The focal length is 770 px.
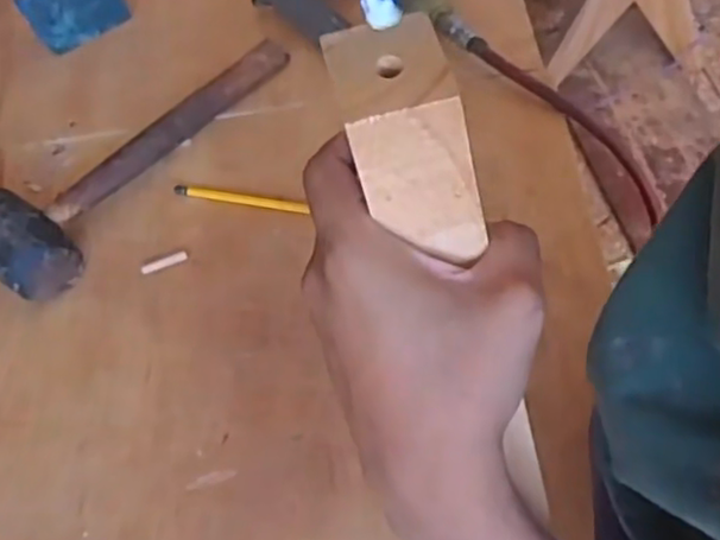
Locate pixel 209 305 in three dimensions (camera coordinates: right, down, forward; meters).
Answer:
(-0.121, 0.029, 0.646)

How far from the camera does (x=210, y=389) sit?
0.606 meters

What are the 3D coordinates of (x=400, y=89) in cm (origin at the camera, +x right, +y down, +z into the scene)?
(1.4, -6.2, 26.3)

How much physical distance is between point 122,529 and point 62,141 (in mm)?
377

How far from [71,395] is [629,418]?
0.476m

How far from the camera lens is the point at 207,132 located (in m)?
0.726

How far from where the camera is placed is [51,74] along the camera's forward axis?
2.667 ft

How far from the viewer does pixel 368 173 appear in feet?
0.895

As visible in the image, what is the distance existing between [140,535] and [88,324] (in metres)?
0.178

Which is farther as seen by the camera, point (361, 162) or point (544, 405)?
point (544, 405)

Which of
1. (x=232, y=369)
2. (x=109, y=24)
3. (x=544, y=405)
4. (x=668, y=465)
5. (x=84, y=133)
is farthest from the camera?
(x=109, y=24)

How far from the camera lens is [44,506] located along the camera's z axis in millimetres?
580

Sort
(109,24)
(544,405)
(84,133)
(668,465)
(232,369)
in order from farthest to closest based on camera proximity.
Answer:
1. (109,24)
2. (84,133)
3. (232,369)
4. (544,405)
5. (668,465)

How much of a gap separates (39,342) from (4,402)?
2.03 inches

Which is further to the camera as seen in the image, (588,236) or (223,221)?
(223,221)

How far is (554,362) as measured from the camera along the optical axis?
569 mm

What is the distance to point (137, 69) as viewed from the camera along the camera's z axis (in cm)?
79.1

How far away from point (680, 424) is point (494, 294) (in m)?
0.078

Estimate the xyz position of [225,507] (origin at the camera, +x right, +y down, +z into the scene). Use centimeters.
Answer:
(-9.4, 16.8, 55.9)

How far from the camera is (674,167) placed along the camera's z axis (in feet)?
5.125

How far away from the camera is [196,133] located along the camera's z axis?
726 millimetres

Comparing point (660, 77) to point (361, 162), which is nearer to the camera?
point (361, 162)

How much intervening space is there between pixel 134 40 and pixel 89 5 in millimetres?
60
